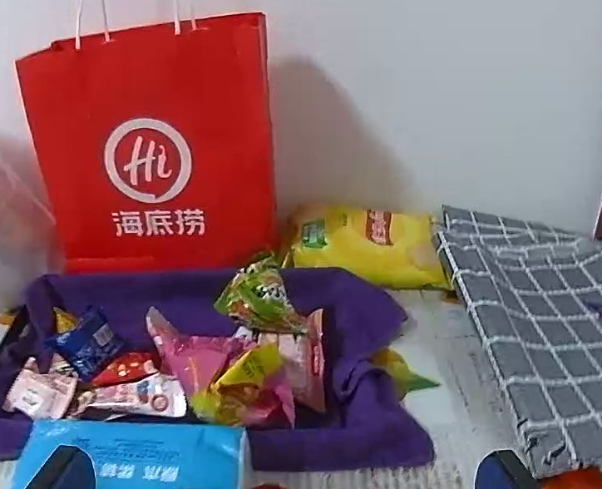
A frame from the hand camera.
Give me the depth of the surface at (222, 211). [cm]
48.0 cm
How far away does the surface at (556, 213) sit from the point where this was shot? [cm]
63.6 cm
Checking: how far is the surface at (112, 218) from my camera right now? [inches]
19.2 in
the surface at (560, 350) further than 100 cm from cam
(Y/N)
N
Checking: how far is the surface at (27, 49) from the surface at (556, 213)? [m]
0.697 m
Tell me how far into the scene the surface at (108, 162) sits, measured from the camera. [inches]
17.9 in
